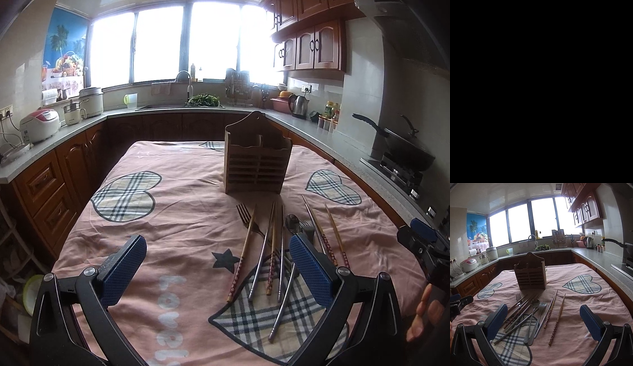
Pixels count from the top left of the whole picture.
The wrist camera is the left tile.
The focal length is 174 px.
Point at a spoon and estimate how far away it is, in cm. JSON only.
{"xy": [292, 221], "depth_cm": 29.9}
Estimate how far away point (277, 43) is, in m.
1.405
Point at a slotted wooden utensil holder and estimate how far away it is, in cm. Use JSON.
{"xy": [257, 160], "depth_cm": 36.8}
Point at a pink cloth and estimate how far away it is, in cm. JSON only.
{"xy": [173, 225], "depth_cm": 30.0}
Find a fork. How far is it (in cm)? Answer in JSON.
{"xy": [244, 214], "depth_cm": 33.9}
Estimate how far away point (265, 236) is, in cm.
29.1
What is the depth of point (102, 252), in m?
0.226
